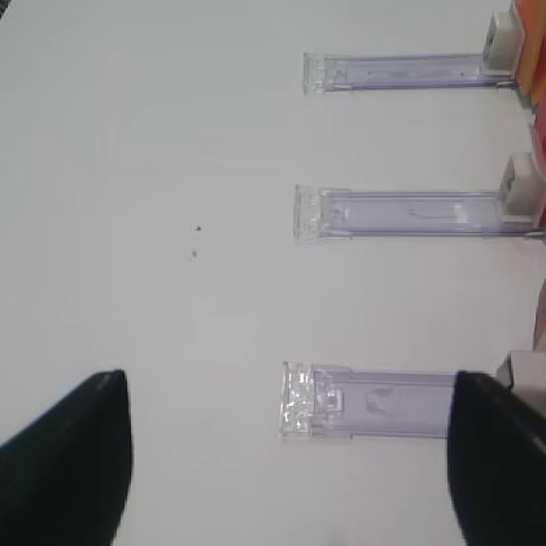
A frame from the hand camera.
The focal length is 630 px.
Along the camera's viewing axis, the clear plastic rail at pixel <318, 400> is 33.3 centimeters out.
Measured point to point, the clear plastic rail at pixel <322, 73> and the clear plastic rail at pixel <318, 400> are 26.2 centimeters apart.
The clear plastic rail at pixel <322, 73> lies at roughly 48.5 centimeters from the camera.
